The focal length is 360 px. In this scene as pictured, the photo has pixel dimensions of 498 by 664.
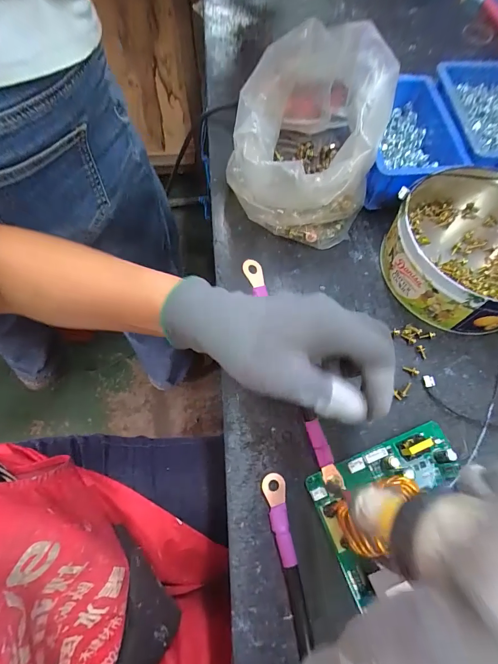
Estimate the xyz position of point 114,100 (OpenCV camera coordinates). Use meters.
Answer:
(-0.134, -0.231, 0.358)

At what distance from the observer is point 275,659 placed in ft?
0.782

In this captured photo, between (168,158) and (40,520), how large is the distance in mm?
1284

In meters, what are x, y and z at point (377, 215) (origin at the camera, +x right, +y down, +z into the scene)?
(0.139, -0.126, 0.389)

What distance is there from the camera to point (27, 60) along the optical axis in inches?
10.11

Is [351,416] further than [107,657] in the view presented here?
No

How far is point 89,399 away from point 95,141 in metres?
0.875

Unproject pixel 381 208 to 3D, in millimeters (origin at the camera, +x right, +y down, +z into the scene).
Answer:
(144, -133, 387)

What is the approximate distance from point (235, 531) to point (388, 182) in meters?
0.353

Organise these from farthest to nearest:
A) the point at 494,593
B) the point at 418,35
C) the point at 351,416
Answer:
the point at 418,35 → the point at 351,416 → the point at 494,593

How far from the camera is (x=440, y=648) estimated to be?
9.3 centimetres

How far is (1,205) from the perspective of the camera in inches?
12.65

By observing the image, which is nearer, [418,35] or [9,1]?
[9,1]

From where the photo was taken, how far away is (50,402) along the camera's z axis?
3.384ft

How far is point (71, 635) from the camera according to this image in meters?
0.291

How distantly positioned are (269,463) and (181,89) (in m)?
1.197

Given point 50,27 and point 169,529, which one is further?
point 169,529

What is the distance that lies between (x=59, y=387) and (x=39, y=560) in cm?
90.0

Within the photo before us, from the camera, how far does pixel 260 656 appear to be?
239mm

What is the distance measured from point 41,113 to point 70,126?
1.08 inches

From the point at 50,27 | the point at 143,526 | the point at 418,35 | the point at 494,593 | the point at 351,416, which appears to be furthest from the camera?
the point at 418,35

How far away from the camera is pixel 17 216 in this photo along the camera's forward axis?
0.339 m

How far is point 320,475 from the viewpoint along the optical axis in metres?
0.279
